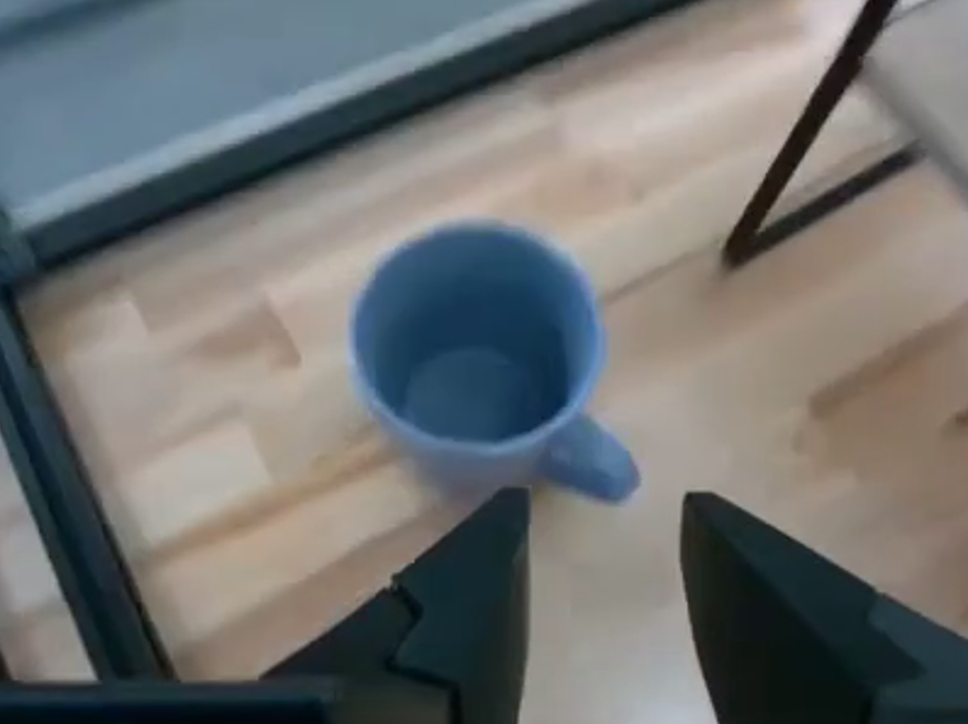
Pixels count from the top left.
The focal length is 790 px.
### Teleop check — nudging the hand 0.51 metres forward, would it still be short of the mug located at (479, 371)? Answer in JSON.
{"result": false}

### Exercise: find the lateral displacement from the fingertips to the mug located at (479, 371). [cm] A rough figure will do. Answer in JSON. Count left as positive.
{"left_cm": 4}

